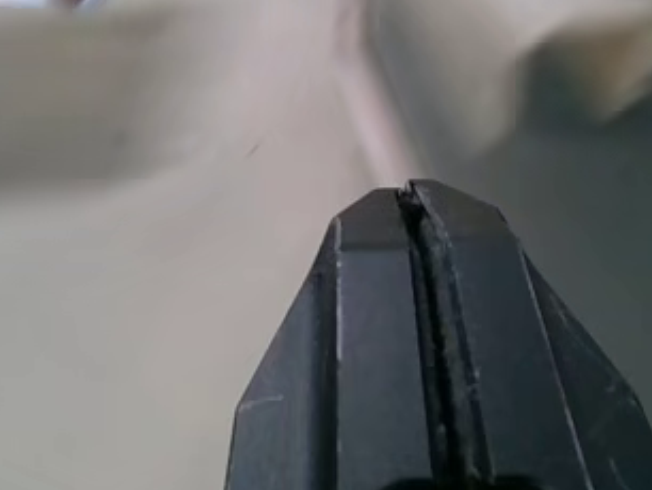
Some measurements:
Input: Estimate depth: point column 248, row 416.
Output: 2.6 in
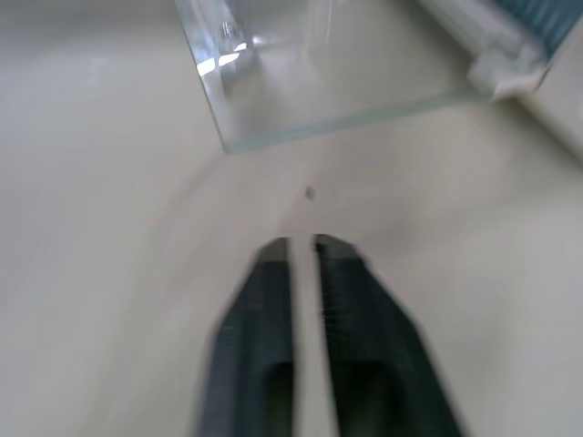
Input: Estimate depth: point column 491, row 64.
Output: 6.2 in
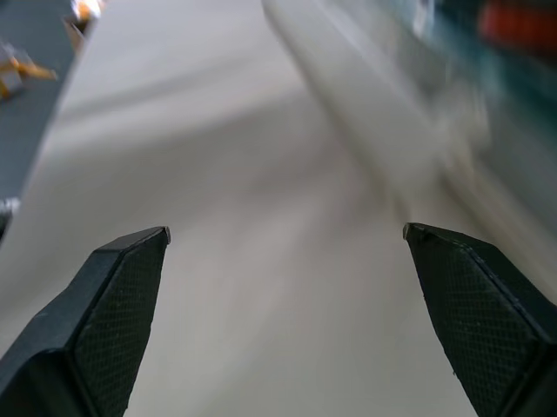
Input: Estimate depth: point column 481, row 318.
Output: 2.6 in
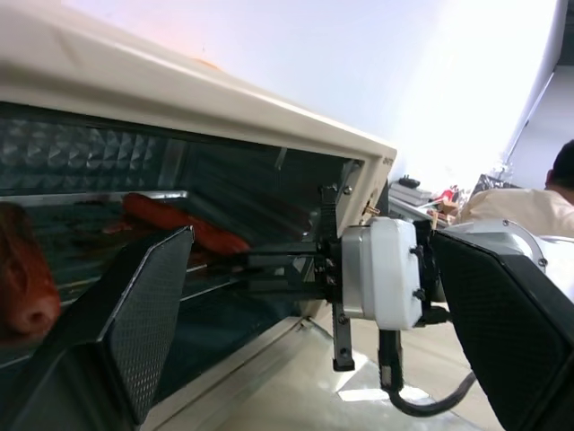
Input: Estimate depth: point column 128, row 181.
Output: 14.3 in
